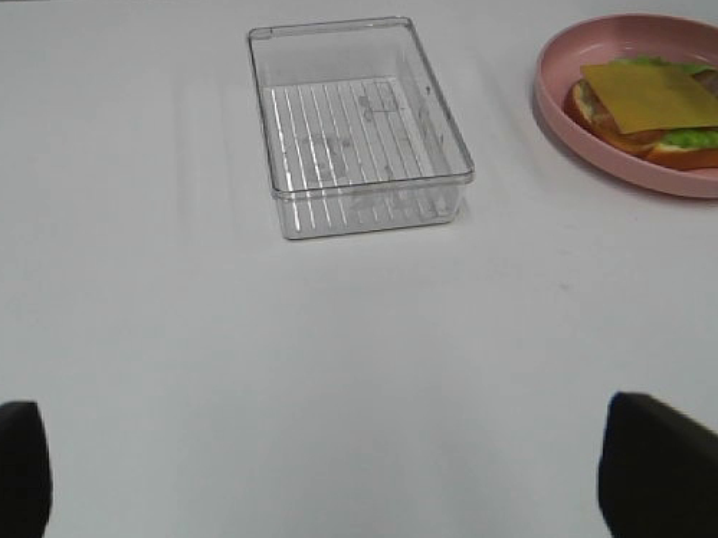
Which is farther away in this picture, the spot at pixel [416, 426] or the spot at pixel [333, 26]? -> spot at pixel [333, 26]
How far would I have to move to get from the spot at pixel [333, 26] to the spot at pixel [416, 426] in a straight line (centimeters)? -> 32.9
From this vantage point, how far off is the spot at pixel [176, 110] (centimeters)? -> 56.1
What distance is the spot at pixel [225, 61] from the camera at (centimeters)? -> 60.7
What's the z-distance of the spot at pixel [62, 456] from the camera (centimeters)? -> 37.1
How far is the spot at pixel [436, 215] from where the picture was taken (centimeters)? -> 49.2
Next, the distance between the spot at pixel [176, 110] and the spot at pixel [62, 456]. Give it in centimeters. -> 29.6
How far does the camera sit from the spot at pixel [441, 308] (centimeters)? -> 44.9
